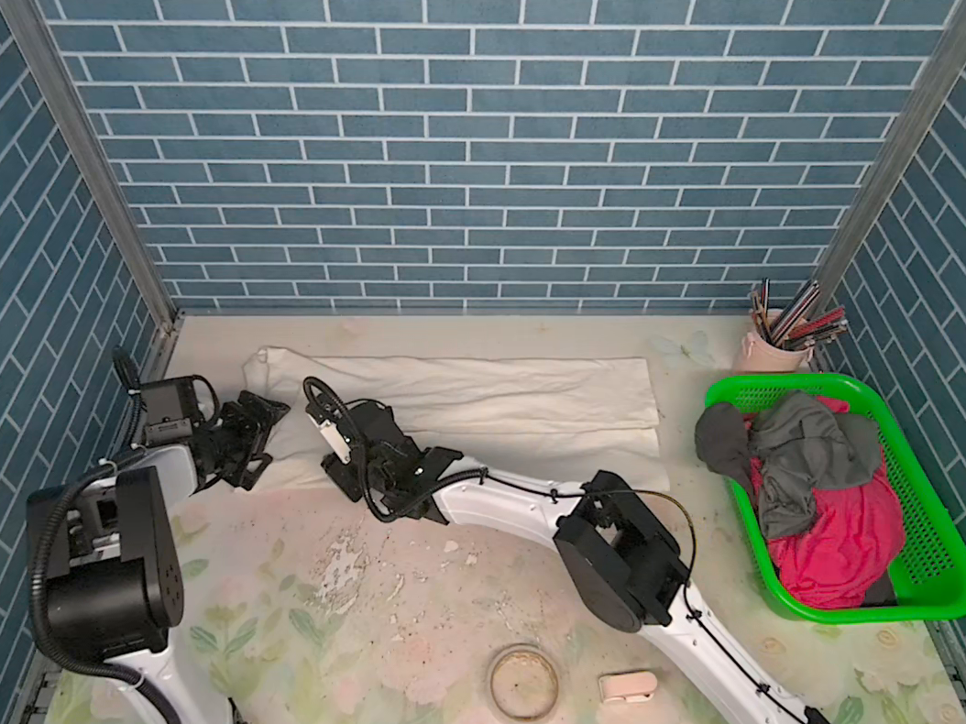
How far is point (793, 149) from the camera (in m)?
1.02
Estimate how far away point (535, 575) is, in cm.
92.4
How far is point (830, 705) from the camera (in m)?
0.82
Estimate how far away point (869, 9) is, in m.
0.87
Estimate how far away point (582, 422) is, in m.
1.08
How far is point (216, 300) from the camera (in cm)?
126.4
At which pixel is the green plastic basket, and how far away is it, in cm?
(941, 578), 86.3 cm
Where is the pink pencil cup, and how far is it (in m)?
(754, 355), 1.064 m
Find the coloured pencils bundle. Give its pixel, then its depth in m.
(796, 321), 1.072 m
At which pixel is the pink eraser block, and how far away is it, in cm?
(615, 686), 80.9 cm
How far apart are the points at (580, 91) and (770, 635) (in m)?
0.77
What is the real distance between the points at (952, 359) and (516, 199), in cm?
65.5
